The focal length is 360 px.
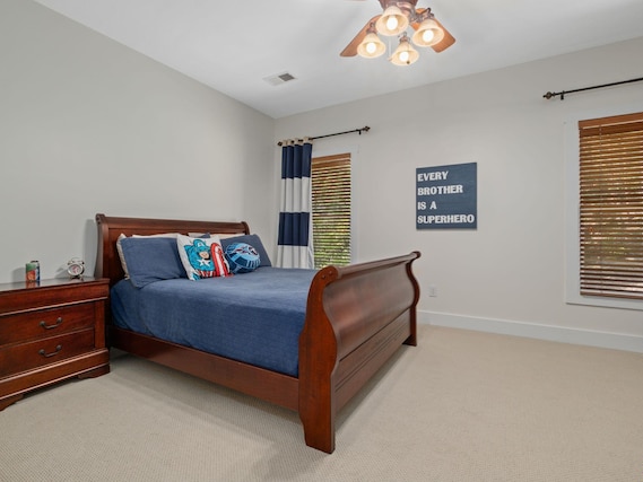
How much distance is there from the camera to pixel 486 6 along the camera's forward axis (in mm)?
2656

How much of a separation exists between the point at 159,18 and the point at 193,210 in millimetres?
1777

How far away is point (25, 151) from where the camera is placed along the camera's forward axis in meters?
2.63

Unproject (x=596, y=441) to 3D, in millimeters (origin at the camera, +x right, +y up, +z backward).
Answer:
(1388, -1016, -1800)

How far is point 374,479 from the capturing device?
1.58 m

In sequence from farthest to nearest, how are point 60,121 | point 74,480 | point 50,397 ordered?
1. point 60,121
2. point 50,397
3. point 74,480

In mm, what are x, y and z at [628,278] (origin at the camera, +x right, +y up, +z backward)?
(2652, -322, -3070)

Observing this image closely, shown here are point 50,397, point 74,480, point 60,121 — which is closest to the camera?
point 74,480

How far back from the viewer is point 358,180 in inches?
173

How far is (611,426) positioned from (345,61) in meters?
3.42

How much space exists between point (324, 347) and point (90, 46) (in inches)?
123

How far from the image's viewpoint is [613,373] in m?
2.60

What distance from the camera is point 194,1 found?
2642 mm

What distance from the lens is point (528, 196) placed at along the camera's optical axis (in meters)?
3.49

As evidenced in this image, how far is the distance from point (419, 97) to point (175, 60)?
2565 mm

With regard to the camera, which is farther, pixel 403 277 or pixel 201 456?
pixel 403 277

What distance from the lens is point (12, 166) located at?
2569 millimetres

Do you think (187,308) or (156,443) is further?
(187,308)

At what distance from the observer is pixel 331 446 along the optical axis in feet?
5.72

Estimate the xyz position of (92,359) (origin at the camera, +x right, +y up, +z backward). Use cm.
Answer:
(-162, -84, -256)

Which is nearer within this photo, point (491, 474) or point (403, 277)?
point (491, 474)

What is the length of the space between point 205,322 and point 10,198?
1.70 m

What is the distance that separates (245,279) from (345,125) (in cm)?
251
